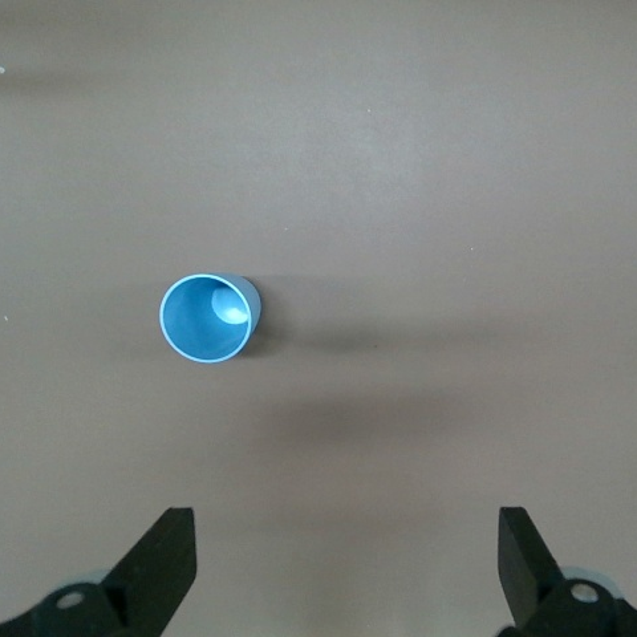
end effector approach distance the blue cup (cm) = 38
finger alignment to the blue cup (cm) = left: 17, up: 4
